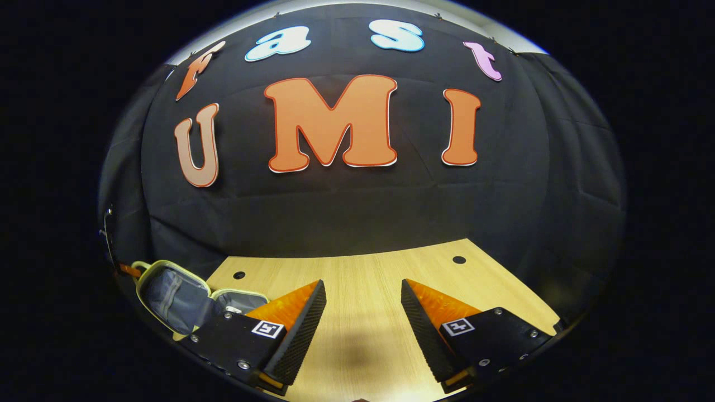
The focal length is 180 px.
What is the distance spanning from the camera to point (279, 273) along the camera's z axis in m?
0.533

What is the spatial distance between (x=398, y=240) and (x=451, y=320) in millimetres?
543

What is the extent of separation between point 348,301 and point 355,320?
0.245 feet

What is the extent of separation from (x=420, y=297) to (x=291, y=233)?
1.676ft

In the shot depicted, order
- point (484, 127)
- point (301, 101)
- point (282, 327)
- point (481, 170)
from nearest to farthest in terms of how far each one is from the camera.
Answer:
point (282, 327) → point (301, 101) → point (484, 127) → point (481, 170)

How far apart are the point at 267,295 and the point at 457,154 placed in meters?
0.746

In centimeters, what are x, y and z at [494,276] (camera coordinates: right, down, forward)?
(45.6, 26.6, 42.5)

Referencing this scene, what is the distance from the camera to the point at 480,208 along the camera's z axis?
57.0 centimetres

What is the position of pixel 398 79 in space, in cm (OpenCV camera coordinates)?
(10.2, -36.9, 33.9)

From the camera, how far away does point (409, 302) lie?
115 millimetres

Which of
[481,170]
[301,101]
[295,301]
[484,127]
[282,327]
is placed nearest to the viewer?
[282,327]

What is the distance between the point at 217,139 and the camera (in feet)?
1.174

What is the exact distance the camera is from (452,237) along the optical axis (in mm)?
631

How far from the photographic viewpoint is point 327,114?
1.222 feet

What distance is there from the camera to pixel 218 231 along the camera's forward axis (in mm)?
502

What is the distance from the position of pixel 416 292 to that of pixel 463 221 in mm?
594

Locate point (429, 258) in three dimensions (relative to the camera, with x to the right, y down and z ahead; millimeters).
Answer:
(255, 211, 585)

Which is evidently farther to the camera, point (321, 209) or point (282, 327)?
point (321, 209)

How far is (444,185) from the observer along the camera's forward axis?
0.505 metres

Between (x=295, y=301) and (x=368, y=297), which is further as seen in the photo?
(x=368, y=297)

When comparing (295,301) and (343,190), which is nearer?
(295,301)

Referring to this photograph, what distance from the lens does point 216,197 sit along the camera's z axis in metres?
0.442

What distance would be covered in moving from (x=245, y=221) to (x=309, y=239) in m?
0.229
